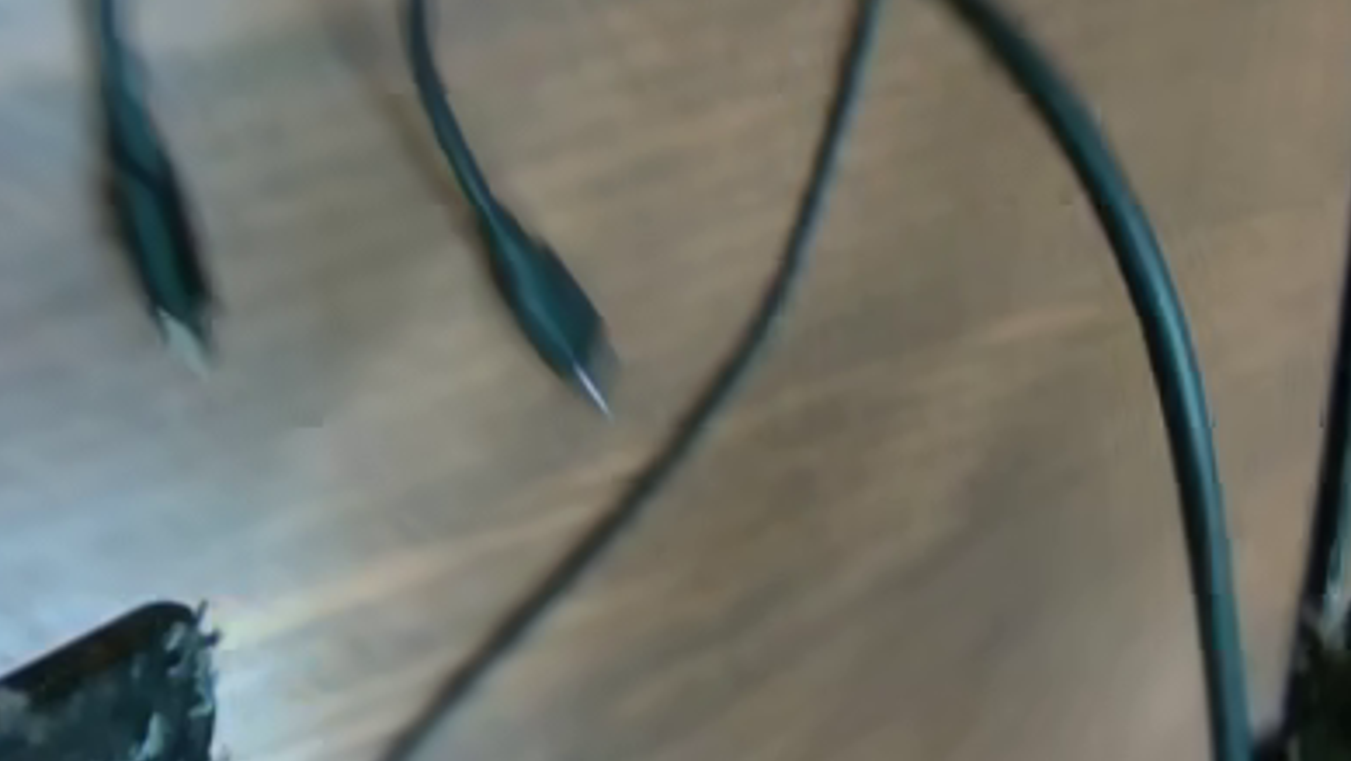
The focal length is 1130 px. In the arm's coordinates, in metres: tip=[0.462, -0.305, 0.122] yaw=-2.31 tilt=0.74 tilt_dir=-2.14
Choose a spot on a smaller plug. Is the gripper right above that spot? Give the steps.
Smaller plug: at (540, 290)
Where the gripper would land: (243, 283)
Offset right in the picture ≈ 0.055 m
Offset up in the picture ≈ -0.014 m
Picture right, in the arm's axes = (cos(yaw), sin(yaw)) = (cos(-2.31), sin(-2.31)) = (-0.674, -0.739)
Picture up, in the arm's axes = (-sin(yaw), cos(yaw)) = (0.739, -0.674)
Move = offset right × picture right + offset up × picture up = 0.055 × (-0.674, -0.739) + (-0.014) × (0.739, -0.674) = (-0.047, -0.031) m
Goal = tip + move = (0.462, -0.305) + (-0.047, -0.031) = (0.415, -0.336) m
Distance to move = √((-0.047)² + (-0.031)²) = 0.056 m
Lined up (within 0.02 m)? 0.056 ≥ 0.02, so no
